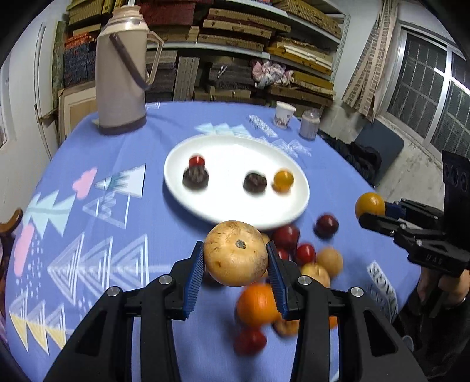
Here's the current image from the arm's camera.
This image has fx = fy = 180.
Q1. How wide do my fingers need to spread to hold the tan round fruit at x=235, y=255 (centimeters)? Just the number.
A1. 3.8

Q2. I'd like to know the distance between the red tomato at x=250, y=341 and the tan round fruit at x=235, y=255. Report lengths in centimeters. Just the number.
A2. 11.1

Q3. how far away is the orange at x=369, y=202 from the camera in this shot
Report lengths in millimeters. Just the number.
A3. 148

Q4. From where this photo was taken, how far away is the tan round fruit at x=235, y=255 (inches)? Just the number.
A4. 3.9

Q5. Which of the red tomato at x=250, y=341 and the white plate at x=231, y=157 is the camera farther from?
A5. white plate

